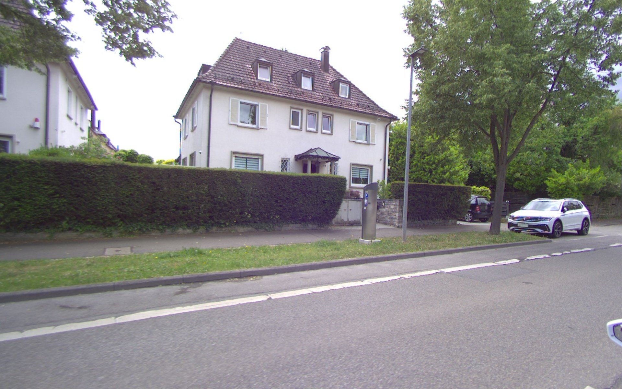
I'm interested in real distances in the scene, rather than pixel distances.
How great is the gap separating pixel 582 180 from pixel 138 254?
87.6 ft

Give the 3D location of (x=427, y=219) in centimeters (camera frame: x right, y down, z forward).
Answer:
(542, 105, 1521)

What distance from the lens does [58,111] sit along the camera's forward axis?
47.2ft

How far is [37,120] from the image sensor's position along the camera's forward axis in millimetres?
13559

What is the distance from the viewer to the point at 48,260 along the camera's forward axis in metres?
6.32

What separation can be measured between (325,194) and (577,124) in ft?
82.8

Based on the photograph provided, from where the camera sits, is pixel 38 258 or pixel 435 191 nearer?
pixel 38 258

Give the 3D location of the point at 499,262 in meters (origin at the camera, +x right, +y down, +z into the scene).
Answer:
(4.46, 1.50, 7.64)

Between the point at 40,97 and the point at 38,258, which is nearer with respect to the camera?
the point at 38,258

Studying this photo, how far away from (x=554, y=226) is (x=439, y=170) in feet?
32.7

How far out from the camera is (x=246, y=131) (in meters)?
17.9

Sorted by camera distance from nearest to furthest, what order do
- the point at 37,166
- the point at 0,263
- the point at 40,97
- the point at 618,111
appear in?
1. the point at 0,263
2. the point at 37,166
3. the point at 40,97
4. the point at 618,111

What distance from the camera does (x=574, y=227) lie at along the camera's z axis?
15.1 metres

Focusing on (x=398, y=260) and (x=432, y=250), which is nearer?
(x=398, y=260)

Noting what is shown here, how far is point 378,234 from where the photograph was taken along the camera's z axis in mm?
11552

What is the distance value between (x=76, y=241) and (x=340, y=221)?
9014mm

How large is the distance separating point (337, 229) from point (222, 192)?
4487 millimetres

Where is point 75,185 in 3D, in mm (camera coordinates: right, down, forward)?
(-6227, -283, 8369)

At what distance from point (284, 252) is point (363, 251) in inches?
79.7

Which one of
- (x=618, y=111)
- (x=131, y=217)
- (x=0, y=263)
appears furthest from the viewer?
(x=618, y=111)

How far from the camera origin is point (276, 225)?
1148 centimetres

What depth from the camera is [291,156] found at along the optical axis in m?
19.3

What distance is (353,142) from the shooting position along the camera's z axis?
21.5 metres
